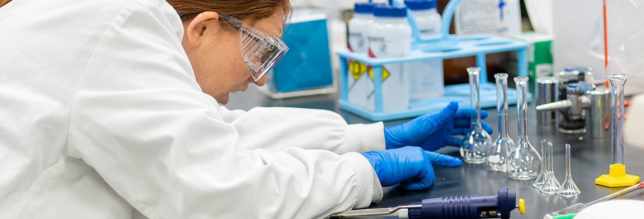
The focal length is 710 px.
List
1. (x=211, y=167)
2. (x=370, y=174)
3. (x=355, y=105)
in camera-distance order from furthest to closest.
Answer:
(x=355, y=105) > (x=370, y=174) > (x=211, y=167)

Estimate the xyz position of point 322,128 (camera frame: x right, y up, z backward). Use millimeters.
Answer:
(2, -36, -1330)

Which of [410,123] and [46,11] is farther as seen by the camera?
[410,123]

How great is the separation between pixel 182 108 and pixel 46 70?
7.2 inches

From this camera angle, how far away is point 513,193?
3.07 ft

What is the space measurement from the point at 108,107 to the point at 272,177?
0.22 m

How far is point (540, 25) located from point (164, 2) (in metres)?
1.31

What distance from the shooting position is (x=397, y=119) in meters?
1.62

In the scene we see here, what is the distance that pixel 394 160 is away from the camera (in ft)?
3.64

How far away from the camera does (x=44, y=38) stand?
3.05ft

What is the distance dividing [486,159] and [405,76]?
0.40m

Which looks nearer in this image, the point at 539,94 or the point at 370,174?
the point at 370,174

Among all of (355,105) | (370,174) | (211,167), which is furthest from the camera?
(355,105)

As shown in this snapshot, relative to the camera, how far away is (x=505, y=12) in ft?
6.15

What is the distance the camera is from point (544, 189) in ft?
3.49

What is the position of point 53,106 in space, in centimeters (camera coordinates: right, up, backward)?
(-33, 0, -90)

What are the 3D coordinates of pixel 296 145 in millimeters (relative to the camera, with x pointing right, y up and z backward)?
(-45, -65, -1288)

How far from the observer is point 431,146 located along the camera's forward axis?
1.40 m

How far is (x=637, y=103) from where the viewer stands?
17.4 inches

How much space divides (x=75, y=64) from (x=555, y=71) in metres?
1.32

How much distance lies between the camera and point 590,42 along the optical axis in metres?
1.71

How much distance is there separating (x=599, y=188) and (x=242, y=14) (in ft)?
2.04
